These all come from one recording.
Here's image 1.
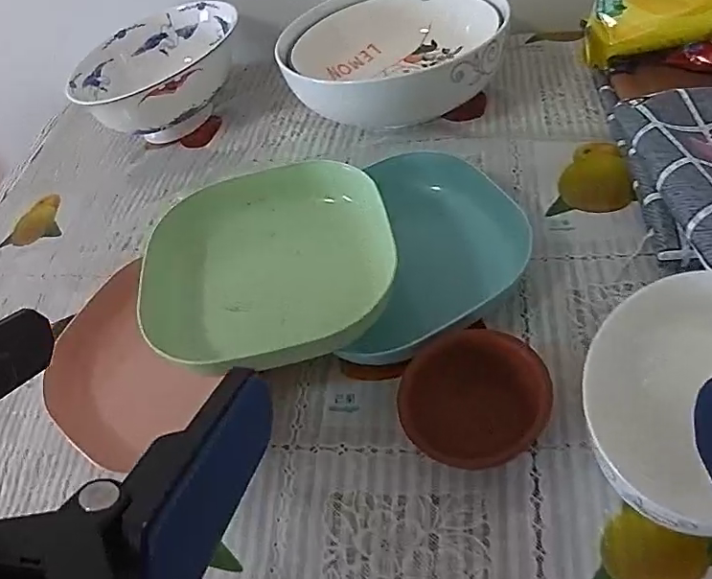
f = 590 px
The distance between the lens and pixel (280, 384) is 333 mm.
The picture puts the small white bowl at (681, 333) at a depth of 245 mm.
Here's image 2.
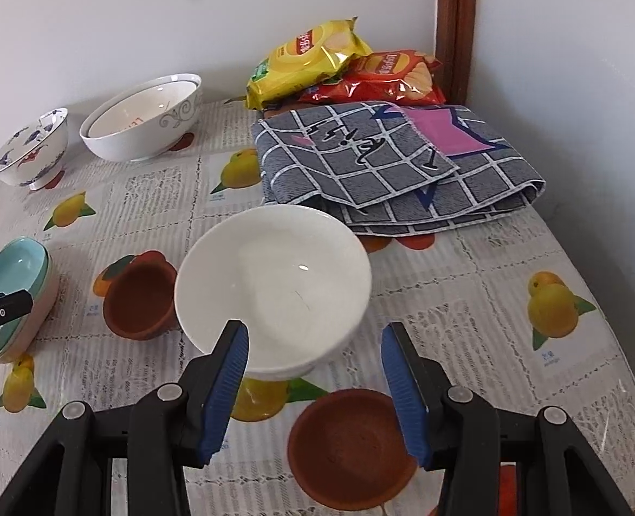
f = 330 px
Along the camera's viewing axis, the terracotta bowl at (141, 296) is 244 mm out.
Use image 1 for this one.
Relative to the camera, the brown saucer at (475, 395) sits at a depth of 278 mm.
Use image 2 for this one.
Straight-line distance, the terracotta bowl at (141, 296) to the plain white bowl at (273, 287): 111 mm.
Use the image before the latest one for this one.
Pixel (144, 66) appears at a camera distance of 570 mm.
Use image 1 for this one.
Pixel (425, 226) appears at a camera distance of 374 mm.
